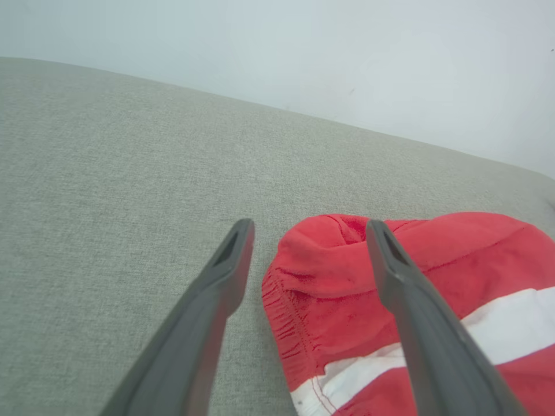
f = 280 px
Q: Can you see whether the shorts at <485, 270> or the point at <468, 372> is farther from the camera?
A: the shorts at <485, 270>
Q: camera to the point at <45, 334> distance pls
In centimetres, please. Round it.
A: roughly 15 centimetres
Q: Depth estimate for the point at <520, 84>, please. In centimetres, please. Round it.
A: roughly 58 centimetres
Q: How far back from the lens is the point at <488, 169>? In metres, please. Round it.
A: roughly 0.43 metres
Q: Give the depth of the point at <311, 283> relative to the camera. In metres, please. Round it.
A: roughly 0.15 metres
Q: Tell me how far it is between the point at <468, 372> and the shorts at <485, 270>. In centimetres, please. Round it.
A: roughly 17 centimetres
